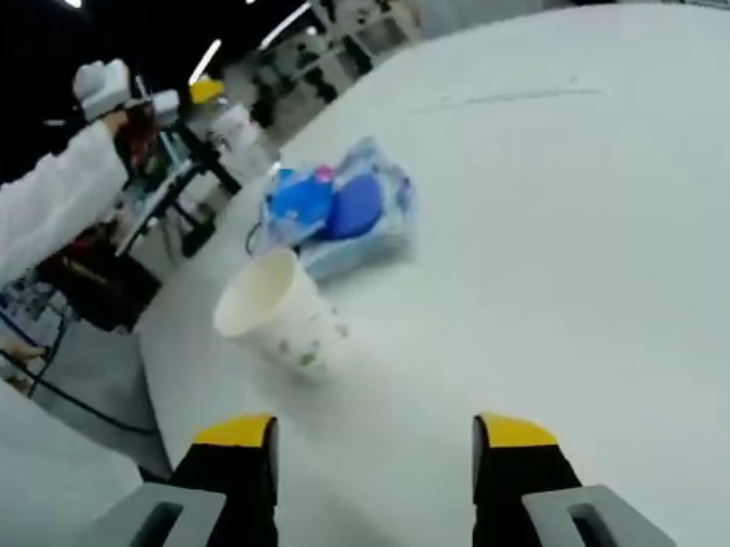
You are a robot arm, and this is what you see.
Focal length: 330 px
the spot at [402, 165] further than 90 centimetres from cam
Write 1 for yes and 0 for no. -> 0
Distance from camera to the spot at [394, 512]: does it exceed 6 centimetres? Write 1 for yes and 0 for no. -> 1
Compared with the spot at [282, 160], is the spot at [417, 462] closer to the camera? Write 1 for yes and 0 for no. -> 1
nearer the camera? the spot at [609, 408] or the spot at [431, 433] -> The spot at [609, 408].
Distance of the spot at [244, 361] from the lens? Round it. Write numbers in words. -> Twenty-nine centimetres.
